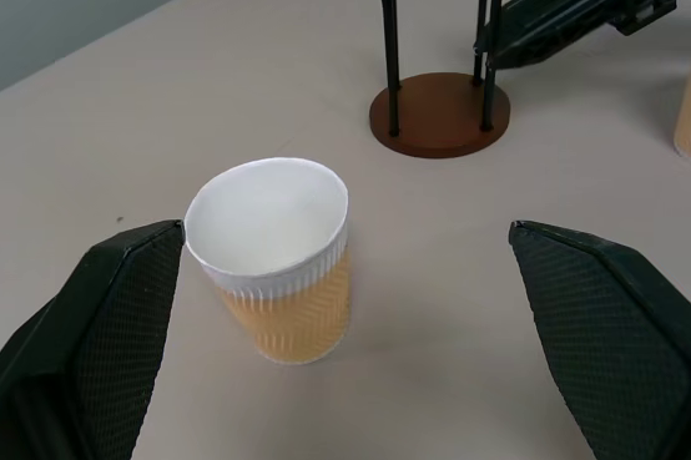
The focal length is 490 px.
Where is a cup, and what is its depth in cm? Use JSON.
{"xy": [265, 225], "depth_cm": 23.4}
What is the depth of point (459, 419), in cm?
21.5
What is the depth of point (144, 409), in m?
0.080
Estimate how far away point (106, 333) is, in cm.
6.7
